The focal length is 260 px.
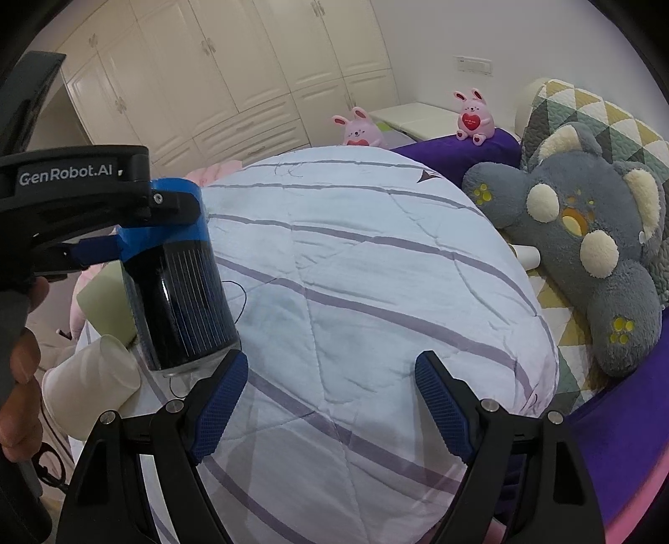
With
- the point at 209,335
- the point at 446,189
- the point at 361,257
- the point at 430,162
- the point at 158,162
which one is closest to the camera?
the point at 209,335

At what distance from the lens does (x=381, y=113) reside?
1.280m

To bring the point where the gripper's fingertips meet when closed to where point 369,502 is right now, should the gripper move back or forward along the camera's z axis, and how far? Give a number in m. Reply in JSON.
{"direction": "back", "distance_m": 0.046}

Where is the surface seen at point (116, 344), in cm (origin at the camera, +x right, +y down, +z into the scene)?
(-17.7, 4.8, 15.6)

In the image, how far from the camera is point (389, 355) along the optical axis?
12.8 centimetres

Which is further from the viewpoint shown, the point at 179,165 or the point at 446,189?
the point at 179,165

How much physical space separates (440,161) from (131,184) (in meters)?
0.674

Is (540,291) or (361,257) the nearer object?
(361,257)

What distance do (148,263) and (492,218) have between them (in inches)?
26.68

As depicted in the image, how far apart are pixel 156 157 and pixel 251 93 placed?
884mm

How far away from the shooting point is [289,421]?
120 mm

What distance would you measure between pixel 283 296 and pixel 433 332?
0.103 metres

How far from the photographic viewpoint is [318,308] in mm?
163

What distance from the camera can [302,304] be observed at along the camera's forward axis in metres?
0.169

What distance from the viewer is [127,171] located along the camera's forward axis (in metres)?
0.059

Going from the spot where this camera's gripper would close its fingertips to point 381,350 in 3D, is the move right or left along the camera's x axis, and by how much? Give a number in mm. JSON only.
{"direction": "right", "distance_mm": 26}

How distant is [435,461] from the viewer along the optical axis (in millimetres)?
87

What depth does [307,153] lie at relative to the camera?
0.365 meters

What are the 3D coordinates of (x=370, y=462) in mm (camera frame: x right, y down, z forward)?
(18, 79, 96)

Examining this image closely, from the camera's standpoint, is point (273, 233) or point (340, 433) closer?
point (340, 433)

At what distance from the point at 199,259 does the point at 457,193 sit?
218 mm

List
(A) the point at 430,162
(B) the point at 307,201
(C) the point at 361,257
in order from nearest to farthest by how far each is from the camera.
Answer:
(C) the point at 361,257 < (B) the point at 307,201 < (A) the point at 430,162

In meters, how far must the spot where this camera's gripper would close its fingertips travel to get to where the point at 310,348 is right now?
0.020

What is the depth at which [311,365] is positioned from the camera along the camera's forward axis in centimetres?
13.8

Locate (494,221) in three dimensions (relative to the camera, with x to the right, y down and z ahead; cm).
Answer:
(41.4, -16.4, 53.8)

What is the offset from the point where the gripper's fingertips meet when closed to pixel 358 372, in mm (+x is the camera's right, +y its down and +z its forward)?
(14, 7, -2)

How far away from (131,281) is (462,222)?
0.745 feet
